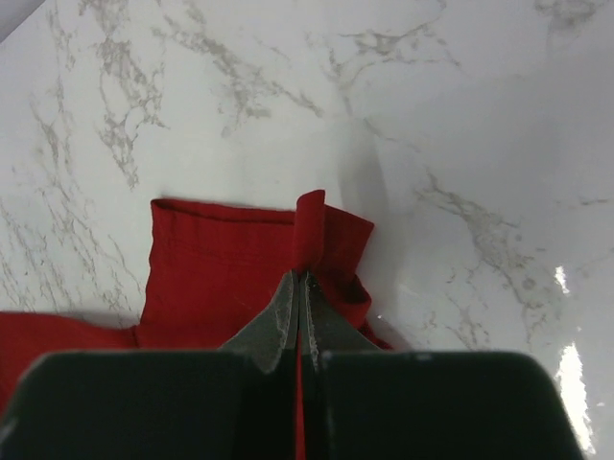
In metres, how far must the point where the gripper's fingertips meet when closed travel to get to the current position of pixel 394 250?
0.047

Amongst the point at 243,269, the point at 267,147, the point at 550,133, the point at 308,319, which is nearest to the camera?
the point at 308,319

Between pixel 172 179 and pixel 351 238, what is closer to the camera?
pixel 351 238

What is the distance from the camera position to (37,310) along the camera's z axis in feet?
1.142

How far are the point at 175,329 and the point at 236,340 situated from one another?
0.609ft

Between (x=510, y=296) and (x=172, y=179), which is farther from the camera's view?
(x=172, y=179)

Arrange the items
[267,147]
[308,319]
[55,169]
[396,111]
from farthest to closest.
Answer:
[55,169]
[267,147]
[396,111]
[308,319]

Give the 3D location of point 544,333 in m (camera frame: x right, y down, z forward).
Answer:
(0.092, 0.039, 0.143)

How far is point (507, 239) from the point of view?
143mm

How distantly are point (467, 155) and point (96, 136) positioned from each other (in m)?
0.235

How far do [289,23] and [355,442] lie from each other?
0.587ft

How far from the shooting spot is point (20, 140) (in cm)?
30.3

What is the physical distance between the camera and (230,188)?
20.4 cm

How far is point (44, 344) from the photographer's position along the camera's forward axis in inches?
12.90

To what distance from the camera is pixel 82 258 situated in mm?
293

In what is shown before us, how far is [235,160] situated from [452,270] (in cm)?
12.0

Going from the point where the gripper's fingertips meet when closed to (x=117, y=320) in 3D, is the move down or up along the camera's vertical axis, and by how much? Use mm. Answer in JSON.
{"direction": "down", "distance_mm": 48}

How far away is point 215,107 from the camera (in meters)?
0.199

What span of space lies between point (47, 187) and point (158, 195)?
13.1 cm

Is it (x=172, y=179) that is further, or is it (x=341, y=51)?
(x=172, y=179)

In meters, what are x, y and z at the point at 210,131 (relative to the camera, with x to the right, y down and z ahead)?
(-0.052, -0.054, 0.204)

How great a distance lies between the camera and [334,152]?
0.561ft

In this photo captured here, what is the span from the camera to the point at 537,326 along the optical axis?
0.472ft

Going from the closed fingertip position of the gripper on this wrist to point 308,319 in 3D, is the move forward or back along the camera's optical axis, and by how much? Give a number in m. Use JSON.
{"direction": "back", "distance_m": 0.052}

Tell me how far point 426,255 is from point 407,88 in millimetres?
69

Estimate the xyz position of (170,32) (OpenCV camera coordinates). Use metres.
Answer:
(-0.074, -0.109, 0.204)

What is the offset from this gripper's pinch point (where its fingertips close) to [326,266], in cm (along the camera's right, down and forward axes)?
(1.2, -0.4, 2.1)
